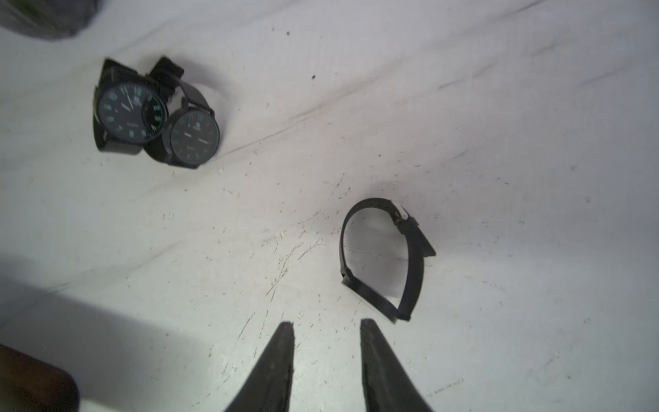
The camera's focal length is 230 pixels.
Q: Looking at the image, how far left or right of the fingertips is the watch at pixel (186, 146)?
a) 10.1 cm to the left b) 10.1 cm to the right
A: a
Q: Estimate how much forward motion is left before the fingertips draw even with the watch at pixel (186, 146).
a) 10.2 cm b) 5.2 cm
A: a
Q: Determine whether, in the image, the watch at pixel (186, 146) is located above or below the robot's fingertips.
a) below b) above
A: b
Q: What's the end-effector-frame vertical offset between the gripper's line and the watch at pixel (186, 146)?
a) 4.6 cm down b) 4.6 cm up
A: b
